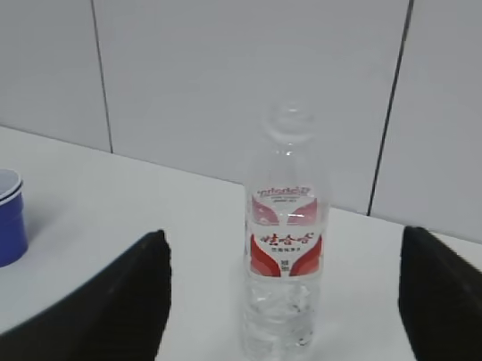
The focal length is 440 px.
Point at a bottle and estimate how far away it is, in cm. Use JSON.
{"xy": [283, 281], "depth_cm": 31.6}
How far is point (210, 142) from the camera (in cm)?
60.8
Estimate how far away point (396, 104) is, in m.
0.490
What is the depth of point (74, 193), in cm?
58.7
